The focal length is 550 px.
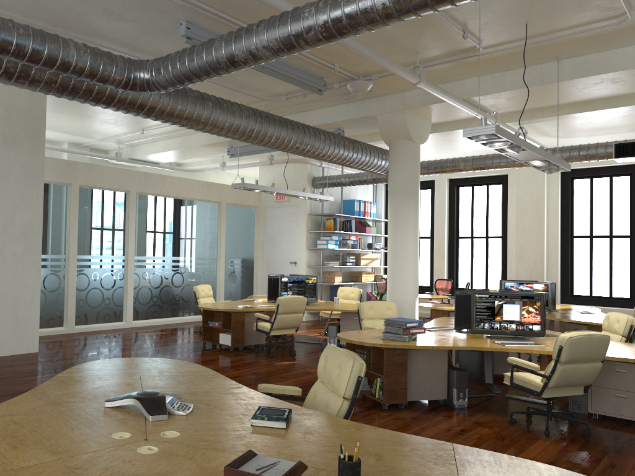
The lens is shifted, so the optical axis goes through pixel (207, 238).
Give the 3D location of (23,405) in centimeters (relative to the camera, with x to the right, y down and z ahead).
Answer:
(-109, 100, 327)

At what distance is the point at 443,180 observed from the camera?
1548 cm

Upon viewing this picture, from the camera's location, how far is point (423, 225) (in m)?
21.5

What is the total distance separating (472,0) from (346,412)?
282 centimetres

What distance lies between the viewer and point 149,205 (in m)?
12.7

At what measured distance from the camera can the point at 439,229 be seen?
15.5 metres

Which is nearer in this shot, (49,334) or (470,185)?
(49,334)

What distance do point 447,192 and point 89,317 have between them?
34.3 ft

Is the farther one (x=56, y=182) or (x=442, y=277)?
(x=442, y=277)

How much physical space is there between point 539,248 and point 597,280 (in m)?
7.63

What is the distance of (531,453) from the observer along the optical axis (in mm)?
4785

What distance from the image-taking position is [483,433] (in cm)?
530

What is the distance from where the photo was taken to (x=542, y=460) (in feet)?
15.1

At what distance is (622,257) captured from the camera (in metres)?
18.6

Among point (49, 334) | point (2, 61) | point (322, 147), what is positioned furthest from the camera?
point (49, 334)

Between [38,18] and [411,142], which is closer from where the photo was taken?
[38,18]

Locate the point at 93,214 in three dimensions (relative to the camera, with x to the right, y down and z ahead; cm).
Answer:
(-241, -49, 1162)

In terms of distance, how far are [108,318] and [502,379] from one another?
7.54 metres

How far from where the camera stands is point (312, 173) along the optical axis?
14.5 meters

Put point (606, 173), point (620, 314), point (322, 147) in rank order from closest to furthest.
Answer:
1. point (620, 314)
2. point (322, 147)
3. point (606, 173)

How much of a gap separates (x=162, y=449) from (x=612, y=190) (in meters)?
14.4

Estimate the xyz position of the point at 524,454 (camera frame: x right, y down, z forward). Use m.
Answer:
(2.74, 1.87, 4.75)

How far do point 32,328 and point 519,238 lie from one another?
11856 mm
